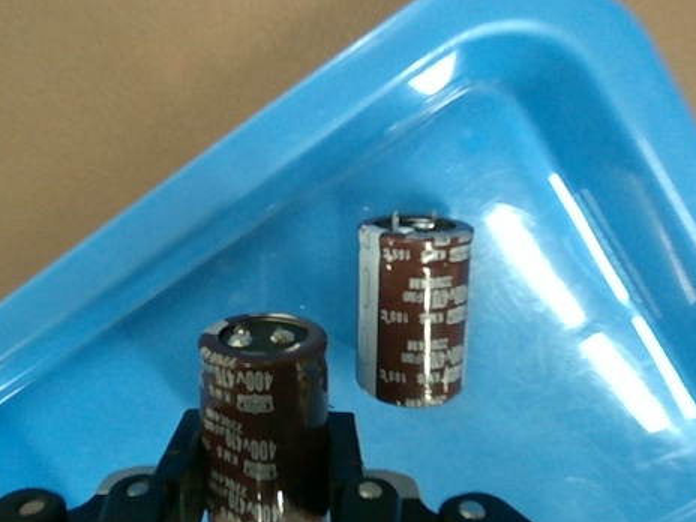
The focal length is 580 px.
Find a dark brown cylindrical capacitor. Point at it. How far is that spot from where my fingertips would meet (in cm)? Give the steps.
Where the fingertips would meet: pixel (268, 464), depth ~ 16.4 cm
Dark brown cylindrical capacitor: pixel (264, 410), depth ~ 12.7 cm
Forward = object depth - fingertip depth = 12.7 - 16.4 = -3.7 cm
Right of the fingertips ~ 0.2 cm
Down from the fingertips ~ -2.6 cm
Total distance = sqrt(forward**2 + right**2 + down**2) = sqrt((-3.7)**2 + 0.2**2 + (-2.6)**2) = 4.5 cm
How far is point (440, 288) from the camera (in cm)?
14.2
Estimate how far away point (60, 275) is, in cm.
14.8
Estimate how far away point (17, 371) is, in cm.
17.6
